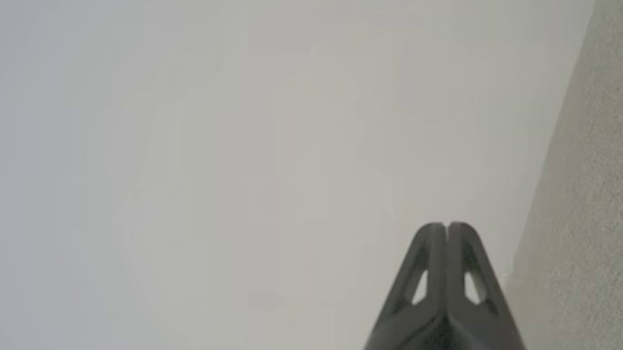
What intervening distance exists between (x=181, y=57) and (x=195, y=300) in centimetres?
33.4

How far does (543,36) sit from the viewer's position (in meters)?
0.524

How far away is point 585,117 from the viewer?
30.3cm

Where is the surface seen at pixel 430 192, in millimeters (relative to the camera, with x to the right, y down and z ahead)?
(150, 24, 641)

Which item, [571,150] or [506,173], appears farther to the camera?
[506,173]

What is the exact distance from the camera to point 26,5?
1.957 feet

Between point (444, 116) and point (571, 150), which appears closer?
point (571, 150)

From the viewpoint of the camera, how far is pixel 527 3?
1.679 feet

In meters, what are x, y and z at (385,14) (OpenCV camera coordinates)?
(0.079, -0.174, 0.548)

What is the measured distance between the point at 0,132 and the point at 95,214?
0.442ft

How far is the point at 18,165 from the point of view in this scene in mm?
684

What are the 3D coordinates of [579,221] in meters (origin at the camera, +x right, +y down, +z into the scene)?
(0.163, 0.030, 0.289)

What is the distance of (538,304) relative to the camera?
34.8 cm

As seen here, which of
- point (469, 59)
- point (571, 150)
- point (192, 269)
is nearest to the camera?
point (571, 150)

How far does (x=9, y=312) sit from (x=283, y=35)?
53.7 centimetres

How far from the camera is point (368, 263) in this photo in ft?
2.303

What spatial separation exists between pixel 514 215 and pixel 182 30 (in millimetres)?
451

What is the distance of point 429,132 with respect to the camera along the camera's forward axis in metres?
0.603

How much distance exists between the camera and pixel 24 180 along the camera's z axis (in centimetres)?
69.2

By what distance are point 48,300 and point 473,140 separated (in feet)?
1.952

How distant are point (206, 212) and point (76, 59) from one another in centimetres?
22.1

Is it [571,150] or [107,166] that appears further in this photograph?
[107,166]

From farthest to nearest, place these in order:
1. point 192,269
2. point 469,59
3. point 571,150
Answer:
point 192,269 > point 469,59 > point 571,150
